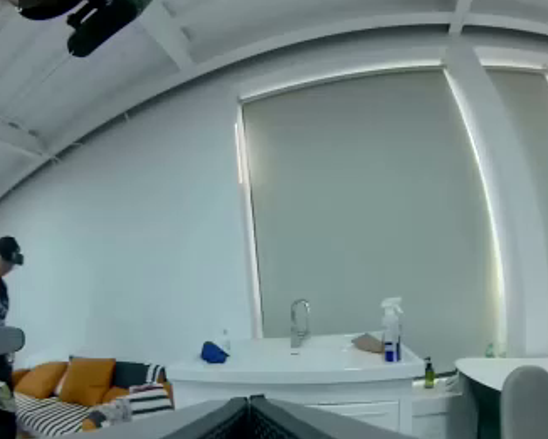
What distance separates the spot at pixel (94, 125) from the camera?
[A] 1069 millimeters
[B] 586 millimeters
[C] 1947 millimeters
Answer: [C] 1947 millimeters
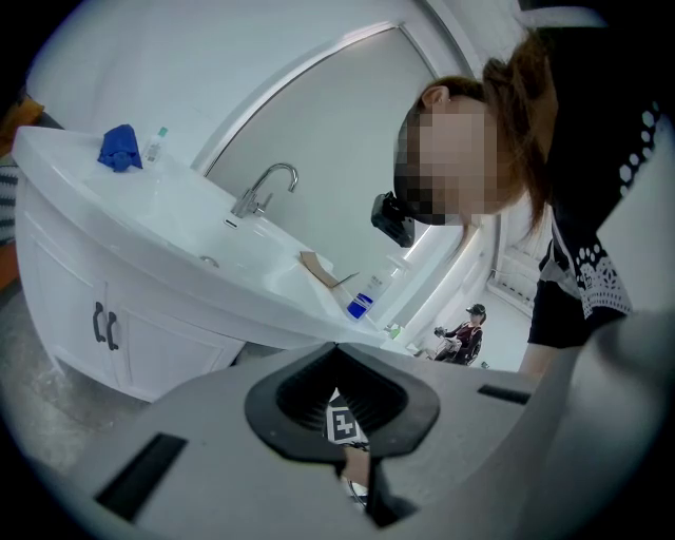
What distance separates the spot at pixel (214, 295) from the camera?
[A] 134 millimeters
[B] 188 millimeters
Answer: [B] 188 millimeters
